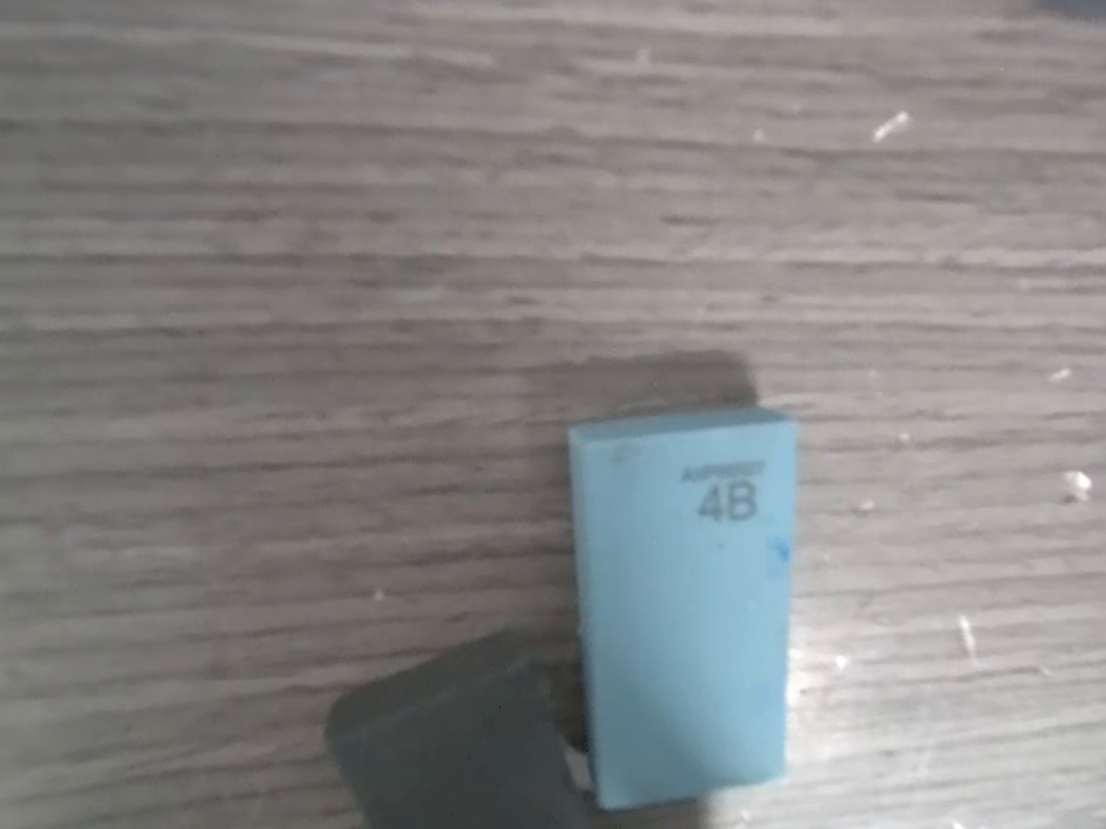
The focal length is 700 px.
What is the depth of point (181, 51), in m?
0.07
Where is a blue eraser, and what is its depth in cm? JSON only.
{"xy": [680, 482], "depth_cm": 7.7}
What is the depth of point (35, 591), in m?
0.08
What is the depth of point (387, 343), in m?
0.08
